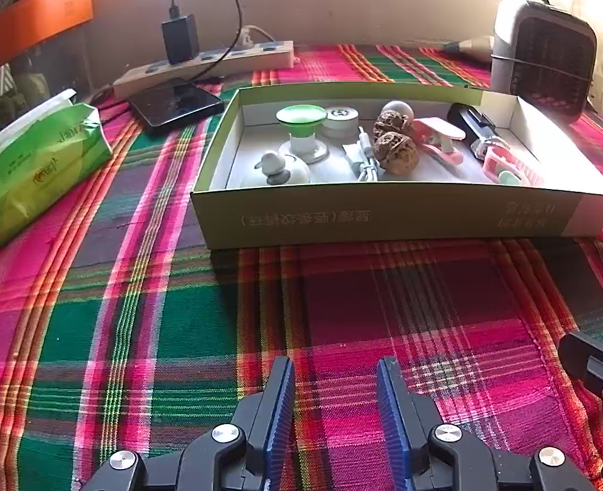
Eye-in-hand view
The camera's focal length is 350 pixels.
1. Say the depth of the point at x=422, y=104. Answer in metres. Leave out the unit.
0.256
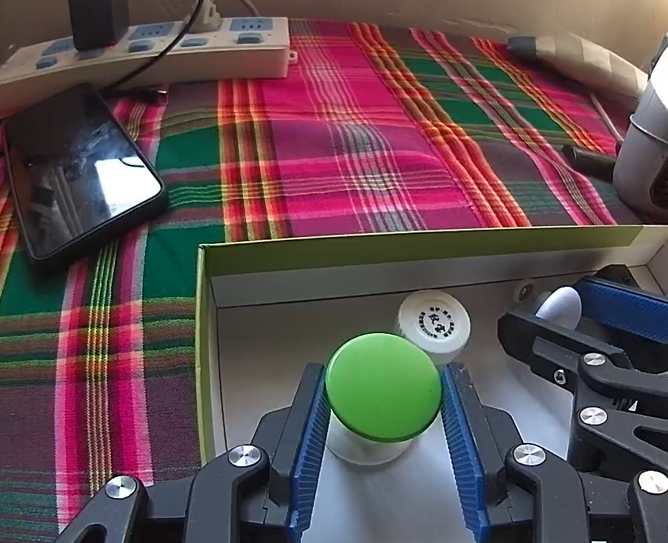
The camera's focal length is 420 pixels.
2. Say the depth of the point at x=126, y=23. Answer in metres. Leave out the unit.
0.267
